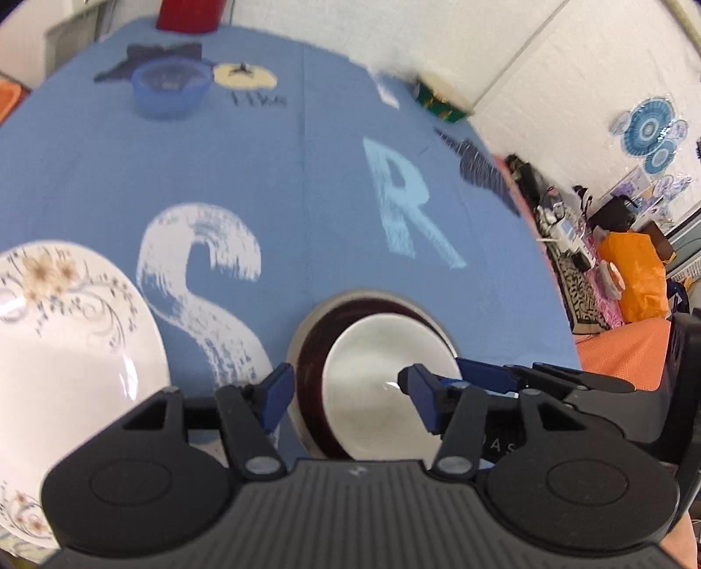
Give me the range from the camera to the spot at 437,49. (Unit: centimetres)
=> 60.8 centimetres
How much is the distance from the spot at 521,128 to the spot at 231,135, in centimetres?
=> 87.4 centimetres
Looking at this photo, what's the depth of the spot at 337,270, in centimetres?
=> 28.9 centimetres
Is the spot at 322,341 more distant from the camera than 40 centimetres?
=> No
